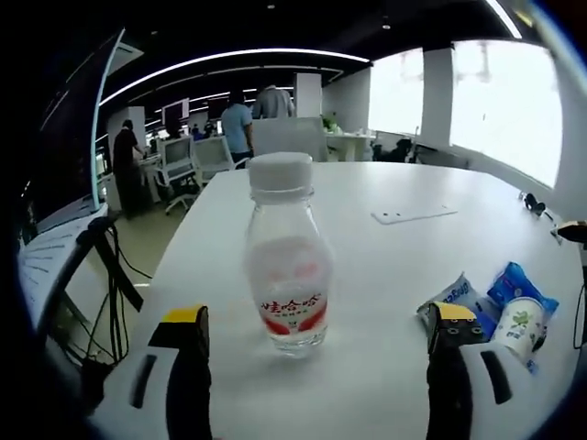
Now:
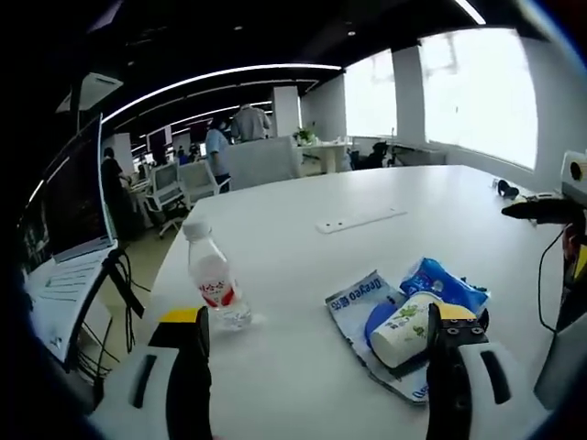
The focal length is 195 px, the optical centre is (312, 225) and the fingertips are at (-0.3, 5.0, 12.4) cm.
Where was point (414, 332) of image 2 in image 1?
[530, 339]
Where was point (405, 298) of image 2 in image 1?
[492, 305]
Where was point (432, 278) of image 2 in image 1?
[514, 285]
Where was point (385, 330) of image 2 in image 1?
[509, 340]
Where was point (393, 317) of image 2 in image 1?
[508, 326]
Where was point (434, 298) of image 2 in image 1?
[538, 305]
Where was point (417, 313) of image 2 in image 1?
[529, 320]
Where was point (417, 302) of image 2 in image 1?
[525, 308]
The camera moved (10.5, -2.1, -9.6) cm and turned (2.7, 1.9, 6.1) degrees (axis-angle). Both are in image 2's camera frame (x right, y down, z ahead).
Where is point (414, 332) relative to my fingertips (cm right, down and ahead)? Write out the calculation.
In image 1: (530, 339)
Lens distortion: too large to triangulate
Depth by eye ≈ 15.9 cm
Right of the camera ≈ 10.6 cm
Down from the camera ≈ 11.0 cm
From the fingertips = (right, down, depth) - fingertips = (10.6, 11.0, 15.9) - (-0.3, 5.0, 12.4) = (10.9, 6.0, 3.5) cm
Would closing now pinch that exact spot? no
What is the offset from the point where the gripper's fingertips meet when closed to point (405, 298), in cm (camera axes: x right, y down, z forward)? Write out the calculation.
In image 1: (492, 305)
Lens distortion: too large to triangulate
Depth by eye ≈ 26.1 cm
Right of the camera ≈ 14.5 cm
Down from the camera ≈ 11.2 cm
From the fingertips = (right, down, depth) - fingertips = (14.5, 11.2, 26.1) - (-0.3, 5.0, 12.4) = (14.8, 6.2, 13.7) cm
Would closing now pinch that exact spot? no
